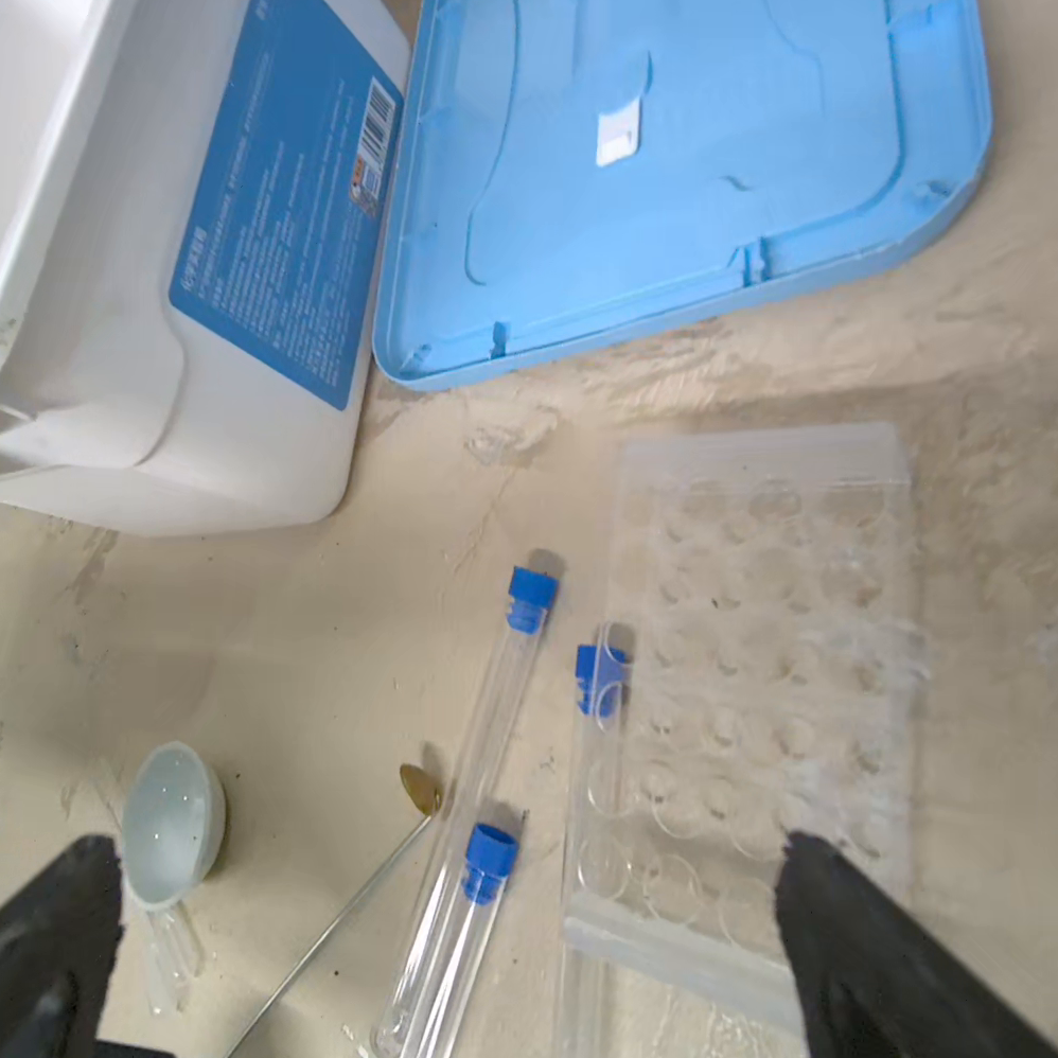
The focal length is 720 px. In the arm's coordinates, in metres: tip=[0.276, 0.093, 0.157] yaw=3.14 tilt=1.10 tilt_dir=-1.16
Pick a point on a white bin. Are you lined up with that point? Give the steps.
White bin: pixel (27, 383)
Spot straight below the gripper: (767, 883)
Offset right in the image: about -0.152 m
Offset up in the image: about 0.131 m
Image right, in the arm's axes = (cos(yaw), sin(yaw)) = (cos(3.14), sin(3.14)) = (-1.000, 0.002)
Image up, in the arm's axes = (-sin(yaw), cos(yaw)) = (-0.002, -1.000)
Move = offset right * image right + offset up * image up = -0.152 * (-1.000, 0.002) + 0.131 * (-0.002, -1.000) = (0.152, -0.131) m
Target = tip + move = (0.276, 0.093) + (0.152, -0.131) = (0.428, -0.038) m
Length of the move = sqrt(0.152^2 + (-0.131)^2) = 0.201 m
Lined up (within 0.02 m)? 0.201 >= 0.02, so no
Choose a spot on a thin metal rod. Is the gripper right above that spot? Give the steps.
Thin metal rod: pixel (366, 891)
Spot straight below the gripper: (767, 883)
Offset right in the image: about -0.147 m
Offset up in the image: about -0.002 m
Image right, in the arm's axes = (cos(yaw), sin(yaw)) = (cos(3.14), sin(3.14)) = (-1.000, 0.002)
Image up, in the arm's axes = (-sin(yaw), cos(yaw)) = (-0.002, -1.000)
Move = offset right * image right + offset up * image up = -0.147 * (-1.000, 0.002) + (-0.002) * (-0.002, -1.000) = (0.147, 0.002) m
Target = tip + move = (0.276, 0.093) + (0.147, 0.002) = (0.423, 0.095) m
Length of the move = sqrt(0.147^2 + 0.002^2) = 0.147 m
Lined up (within 0.02 m)? 0.147 >= 0.02, so no
